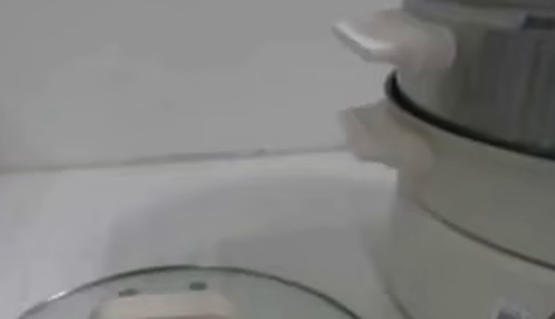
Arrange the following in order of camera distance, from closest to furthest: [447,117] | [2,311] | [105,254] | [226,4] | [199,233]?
1. [447,117]
2. [2,311]
3. [105,254]
4. [199,233]
5. [226,4]

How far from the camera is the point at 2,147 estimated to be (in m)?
0.663

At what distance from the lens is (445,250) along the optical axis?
1.166 feet

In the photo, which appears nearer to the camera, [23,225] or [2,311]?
[2,311]

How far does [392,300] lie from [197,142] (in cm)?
34.1

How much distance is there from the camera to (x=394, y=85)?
40.3 cm

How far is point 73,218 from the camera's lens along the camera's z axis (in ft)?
1.819

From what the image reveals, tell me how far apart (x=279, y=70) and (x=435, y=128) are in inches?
14.25

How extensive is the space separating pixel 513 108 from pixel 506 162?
0.082 feet

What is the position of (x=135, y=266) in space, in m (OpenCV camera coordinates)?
(-0.119, 0.090, 0.472)

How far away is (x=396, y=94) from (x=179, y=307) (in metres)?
0.190

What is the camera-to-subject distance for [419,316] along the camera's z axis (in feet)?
1.269

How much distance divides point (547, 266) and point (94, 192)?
0.449 meters

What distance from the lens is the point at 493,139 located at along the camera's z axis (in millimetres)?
308

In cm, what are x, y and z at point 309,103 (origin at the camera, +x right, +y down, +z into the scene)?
(3.3, -6.2, 69.6)

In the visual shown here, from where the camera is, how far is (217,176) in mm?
651

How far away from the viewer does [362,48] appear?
1.066 feet

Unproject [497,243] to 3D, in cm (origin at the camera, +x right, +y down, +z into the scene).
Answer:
(11.4, 4.6, 32.6)

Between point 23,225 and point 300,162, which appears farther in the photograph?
point 300,162

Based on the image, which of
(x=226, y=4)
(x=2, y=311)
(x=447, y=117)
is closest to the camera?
(x=447, y=117)

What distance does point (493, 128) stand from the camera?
1.012 feet

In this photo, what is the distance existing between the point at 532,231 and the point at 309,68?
0.406 metres

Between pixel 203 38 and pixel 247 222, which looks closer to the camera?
pixel 247 222
